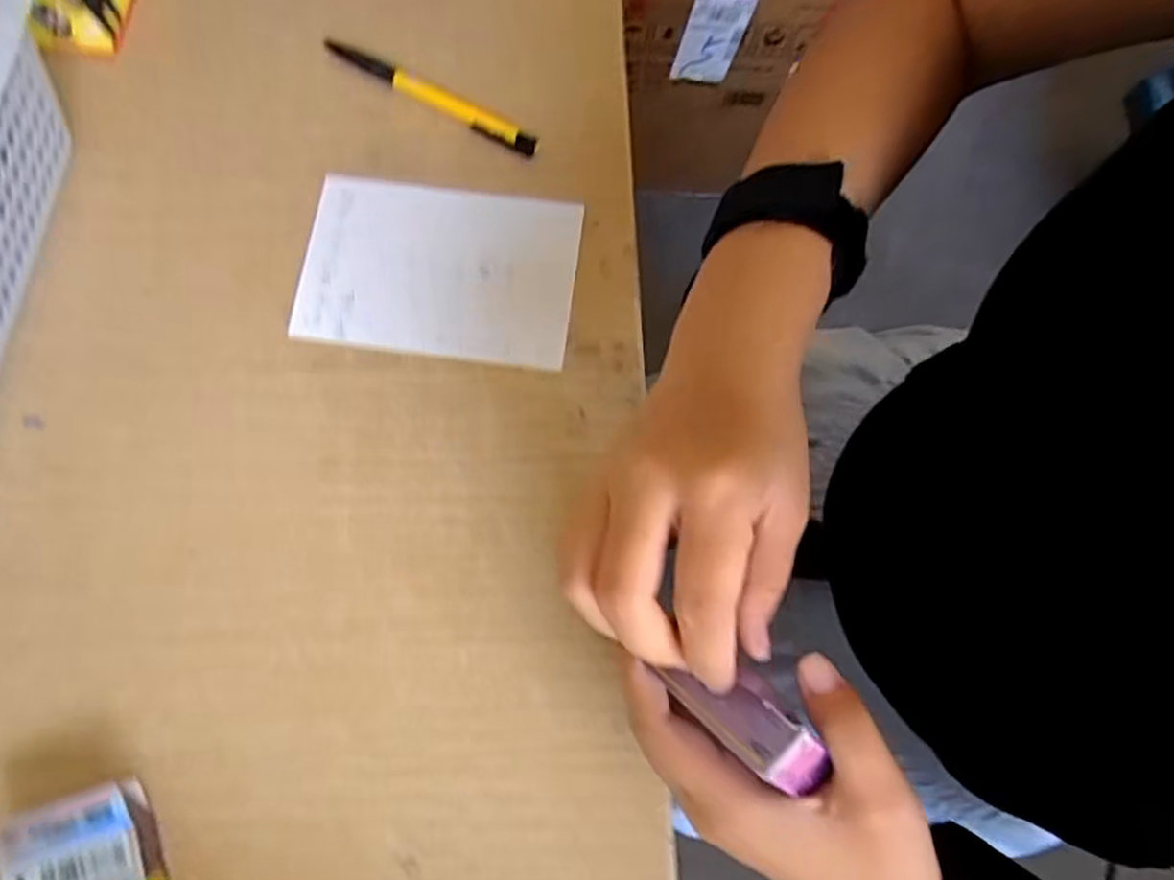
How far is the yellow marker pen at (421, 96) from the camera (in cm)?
42.0
